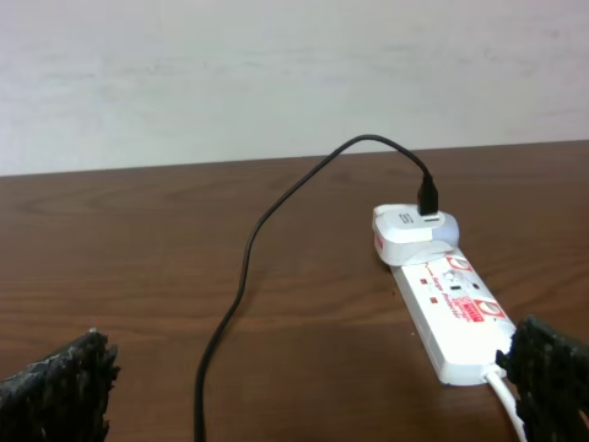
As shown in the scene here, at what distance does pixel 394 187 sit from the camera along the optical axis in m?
0.53

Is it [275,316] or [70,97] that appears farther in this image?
[70,97]

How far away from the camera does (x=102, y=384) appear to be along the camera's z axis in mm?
91

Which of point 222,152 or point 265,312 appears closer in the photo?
point 265,312

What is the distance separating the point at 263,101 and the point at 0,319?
40.8cm

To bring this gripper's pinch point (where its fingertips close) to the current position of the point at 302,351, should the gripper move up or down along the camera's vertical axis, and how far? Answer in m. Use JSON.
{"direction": "down", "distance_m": 0.065}

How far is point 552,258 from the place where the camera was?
387 mm

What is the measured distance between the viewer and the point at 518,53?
22.14 inches

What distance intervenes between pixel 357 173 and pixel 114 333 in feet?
1.22

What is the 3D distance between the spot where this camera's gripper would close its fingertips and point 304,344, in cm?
22.5

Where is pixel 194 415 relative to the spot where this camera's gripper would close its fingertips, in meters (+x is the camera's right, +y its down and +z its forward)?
(-0.067, 0.094, 0.169)

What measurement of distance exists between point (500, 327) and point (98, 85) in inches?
22.25

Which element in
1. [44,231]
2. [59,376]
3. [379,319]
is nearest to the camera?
[59,376]

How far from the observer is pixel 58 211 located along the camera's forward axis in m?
0.51

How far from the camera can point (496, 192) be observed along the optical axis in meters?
0.51

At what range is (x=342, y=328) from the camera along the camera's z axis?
32.3 cm

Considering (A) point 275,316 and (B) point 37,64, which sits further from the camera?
(B) point 37,64

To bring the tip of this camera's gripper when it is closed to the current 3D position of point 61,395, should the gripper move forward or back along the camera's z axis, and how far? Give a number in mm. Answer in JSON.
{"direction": "back", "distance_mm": 18}

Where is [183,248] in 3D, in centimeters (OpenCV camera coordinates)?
(-11.9, 3.0, 42.9)

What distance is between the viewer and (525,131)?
627 mm

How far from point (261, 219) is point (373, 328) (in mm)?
190

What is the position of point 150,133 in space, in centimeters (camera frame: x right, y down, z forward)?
(-21.4, -13.1, 59.2)

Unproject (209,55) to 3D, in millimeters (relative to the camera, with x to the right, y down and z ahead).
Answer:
(-116, -225, 541)

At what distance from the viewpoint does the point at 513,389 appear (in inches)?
10.10

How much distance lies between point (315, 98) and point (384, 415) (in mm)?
446

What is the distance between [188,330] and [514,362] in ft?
0.92

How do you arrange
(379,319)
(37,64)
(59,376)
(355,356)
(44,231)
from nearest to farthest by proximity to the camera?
(59,376), (355,356), (379,319), (44,231), (37,64)
